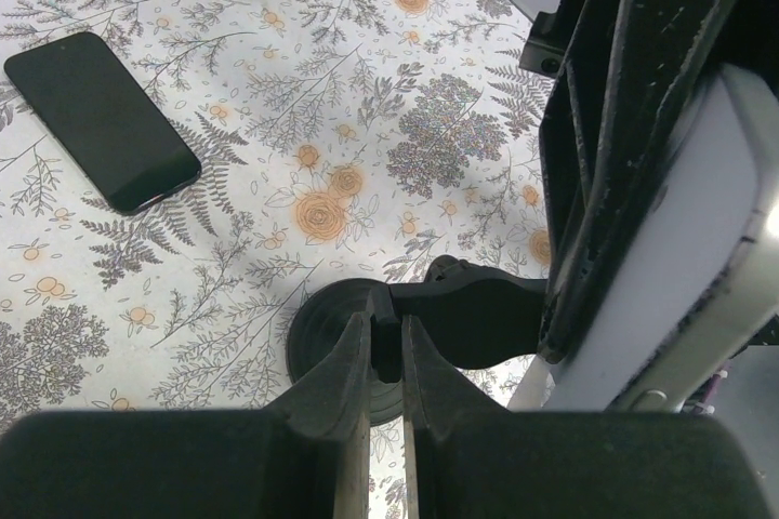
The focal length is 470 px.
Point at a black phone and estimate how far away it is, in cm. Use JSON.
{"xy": [93, 107], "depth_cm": 34.8}
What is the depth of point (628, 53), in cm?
8.9
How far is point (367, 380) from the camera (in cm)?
9.1
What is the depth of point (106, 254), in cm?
32.6
